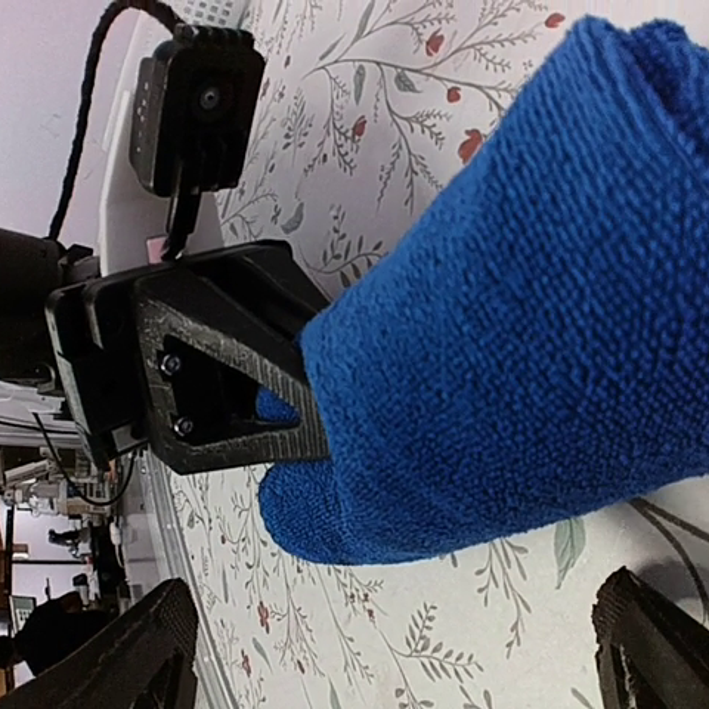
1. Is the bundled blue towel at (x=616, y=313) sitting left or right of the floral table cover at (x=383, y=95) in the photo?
Right
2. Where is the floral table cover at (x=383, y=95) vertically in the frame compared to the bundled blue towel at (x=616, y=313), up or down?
Up
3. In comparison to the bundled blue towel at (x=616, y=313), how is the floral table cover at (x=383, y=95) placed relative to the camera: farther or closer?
Farther
